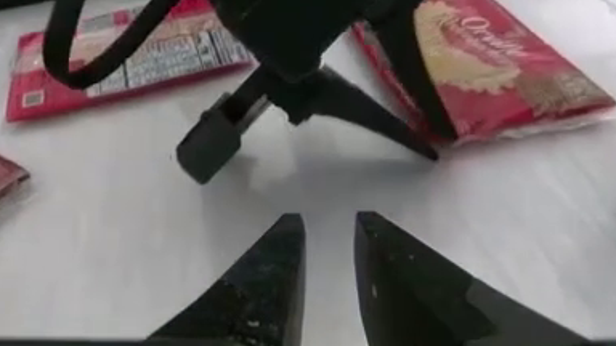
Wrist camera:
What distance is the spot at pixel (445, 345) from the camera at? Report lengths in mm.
64
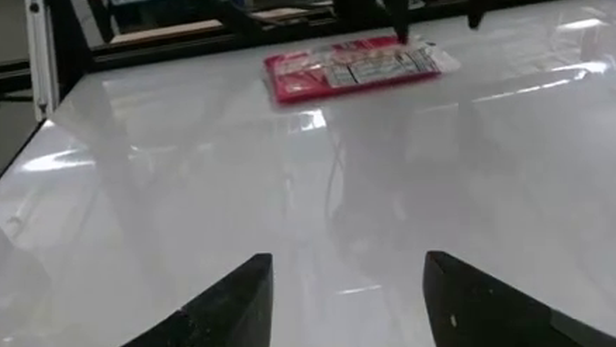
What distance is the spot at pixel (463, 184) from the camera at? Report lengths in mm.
292
